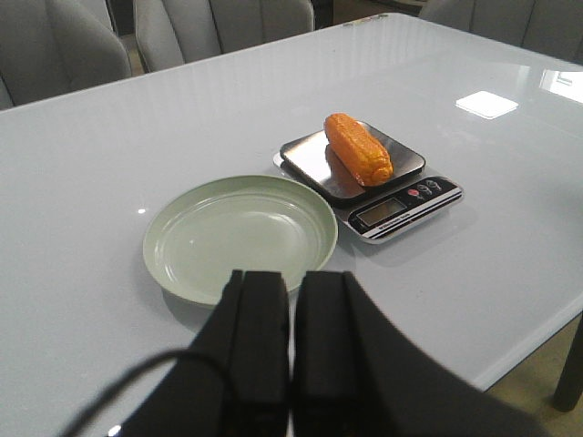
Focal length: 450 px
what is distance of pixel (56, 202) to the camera 56.0 centimeters.
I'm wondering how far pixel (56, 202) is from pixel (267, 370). 56.2 centimeters.
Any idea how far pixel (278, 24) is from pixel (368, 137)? 82.1 centimeters.
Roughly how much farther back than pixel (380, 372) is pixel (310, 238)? 40.1 centimeters.
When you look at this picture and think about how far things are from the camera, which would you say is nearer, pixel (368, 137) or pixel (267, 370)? Pixel (267, 370).
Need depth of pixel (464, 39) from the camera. 95.5 centimeters.
